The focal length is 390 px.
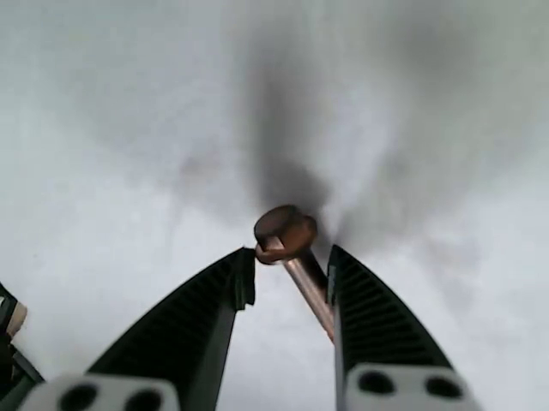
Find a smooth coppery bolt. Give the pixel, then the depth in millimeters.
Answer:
(285,232), 119 millimeters

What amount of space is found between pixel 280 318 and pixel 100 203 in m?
0.089

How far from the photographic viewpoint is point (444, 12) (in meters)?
0.092

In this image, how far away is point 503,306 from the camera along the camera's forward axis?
126 millimetres

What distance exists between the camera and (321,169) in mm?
122

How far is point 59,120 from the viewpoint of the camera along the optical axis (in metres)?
0.148

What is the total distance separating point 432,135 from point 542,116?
26 millimetres

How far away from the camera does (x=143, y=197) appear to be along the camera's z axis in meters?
0.153

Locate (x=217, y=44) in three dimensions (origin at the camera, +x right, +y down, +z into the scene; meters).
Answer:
(-0.017, -0.047, 0.113)

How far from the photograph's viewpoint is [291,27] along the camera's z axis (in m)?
0.104

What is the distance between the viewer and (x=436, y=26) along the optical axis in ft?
0.308

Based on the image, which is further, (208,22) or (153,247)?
(153,247)

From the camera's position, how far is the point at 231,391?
0.197 m

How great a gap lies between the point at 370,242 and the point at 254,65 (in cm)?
6.7

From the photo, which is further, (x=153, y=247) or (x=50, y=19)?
(x=153, y=247)

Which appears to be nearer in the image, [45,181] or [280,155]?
[280,155]

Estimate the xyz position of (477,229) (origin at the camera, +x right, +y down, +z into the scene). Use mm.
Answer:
(60, 7, 116)

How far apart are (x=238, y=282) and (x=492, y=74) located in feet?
0.291
